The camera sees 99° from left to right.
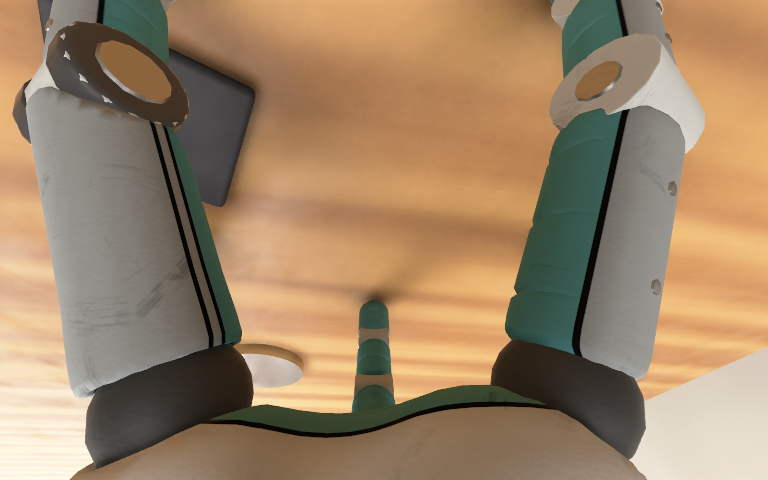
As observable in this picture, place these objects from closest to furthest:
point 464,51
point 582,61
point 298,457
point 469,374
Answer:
point 298,457 → point 582,61 → point 464,51 → point 469,374

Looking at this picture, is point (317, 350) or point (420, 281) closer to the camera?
point (420, 281)

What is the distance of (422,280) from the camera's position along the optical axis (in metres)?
0.195

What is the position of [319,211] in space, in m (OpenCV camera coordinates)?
(-0.030, -0.013, 0.152)

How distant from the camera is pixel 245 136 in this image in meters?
0.124

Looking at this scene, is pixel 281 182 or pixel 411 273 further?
pixel 411 273

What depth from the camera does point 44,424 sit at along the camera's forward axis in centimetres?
37.5

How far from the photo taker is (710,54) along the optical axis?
4.25 inches

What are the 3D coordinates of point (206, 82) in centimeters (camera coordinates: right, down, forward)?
(-5.7, -5.0, 10.5)

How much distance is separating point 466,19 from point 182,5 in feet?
0.271

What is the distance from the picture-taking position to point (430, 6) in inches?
3.77

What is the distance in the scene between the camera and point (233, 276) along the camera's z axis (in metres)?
0.186

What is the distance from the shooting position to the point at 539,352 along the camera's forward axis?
1.71 inches

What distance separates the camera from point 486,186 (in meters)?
0.145

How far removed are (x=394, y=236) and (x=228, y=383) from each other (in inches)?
5.01

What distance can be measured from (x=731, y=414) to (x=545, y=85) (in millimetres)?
577

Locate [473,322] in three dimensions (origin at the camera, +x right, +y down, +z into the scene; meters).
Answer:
(0.064, 0.059, 0.234)

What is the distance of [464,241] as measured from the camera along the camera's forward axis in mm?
171

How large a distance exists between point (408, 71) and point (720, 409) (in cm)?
61.9

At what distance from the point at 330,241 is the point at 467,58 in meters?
0.101

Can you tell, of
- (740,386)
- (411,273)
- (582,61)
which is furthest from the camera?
(740,386)

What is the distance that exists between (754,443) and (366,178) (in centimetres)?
59.7
